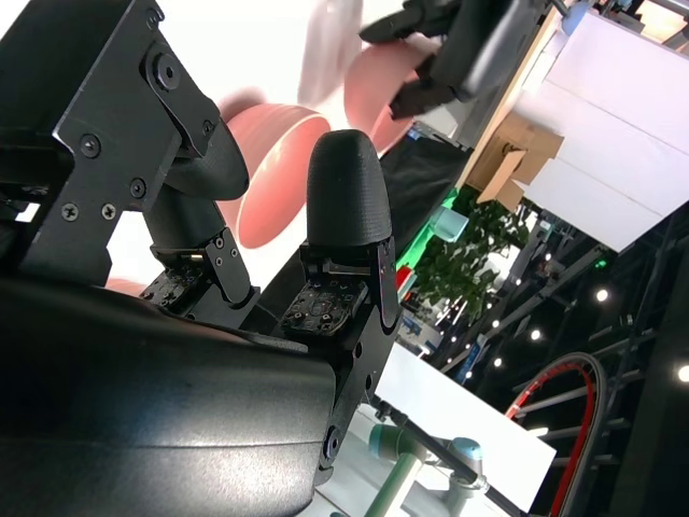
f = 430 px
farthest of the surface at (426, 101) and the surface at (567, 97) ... The surface at (567, 97).
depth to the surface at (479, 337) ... 4.97 m.
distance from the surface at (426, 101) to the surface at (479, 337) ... 4.95 m.
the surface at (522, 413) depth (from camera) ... 4.77 m.
